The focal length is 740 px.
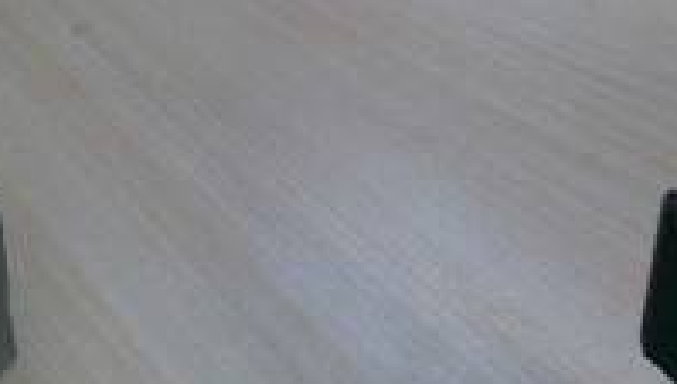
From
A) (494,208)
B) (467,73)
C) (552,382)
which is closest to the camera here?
(552,382)

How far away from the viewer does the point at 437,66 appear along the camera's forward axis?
180 millimetres

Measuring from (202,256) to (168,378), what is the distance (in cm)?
2.8

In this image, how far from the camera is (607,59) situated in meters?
0.17

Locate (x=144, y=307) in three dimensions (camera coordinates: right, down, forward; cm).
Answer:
(-4.2, 2.5, 15.6)

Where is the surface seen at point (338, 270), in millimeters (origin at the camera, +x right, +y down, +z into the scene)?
(0, 16, 154)

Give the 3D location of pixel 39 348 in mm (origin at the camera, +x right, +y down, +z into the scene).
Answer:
(-65, 34, 155)

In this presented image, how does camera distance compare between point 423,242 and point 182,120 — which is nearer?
point 423,242

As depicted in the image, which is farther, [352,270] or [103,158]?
[103,158]

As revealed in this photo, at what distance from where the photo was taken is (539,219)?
154 millimetres

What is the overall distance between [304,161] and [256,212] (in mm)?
17

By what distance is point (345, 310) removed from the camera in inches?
5.89

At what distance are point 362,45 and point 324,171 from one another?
38 mm

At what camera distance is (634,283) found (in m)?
0.14

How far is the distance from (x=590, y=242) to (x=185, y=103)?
10.1cm

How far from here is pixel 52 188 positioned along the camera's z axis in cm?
17.8

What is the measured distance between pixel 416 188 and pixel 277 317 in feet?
0.13

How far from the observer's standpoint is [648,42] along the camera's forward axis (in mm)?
174

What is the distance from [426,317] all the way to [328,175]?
40 millimetres

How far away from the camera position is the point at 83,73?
0.653 feet

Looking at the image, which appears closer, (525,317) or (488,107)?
(525,317)

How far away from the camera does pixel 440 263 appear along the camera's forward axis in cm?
15.2

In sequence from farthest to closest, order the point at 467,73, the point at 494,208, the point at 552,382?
the point at 467,73 > the point at 494,208 > the point at 552,382
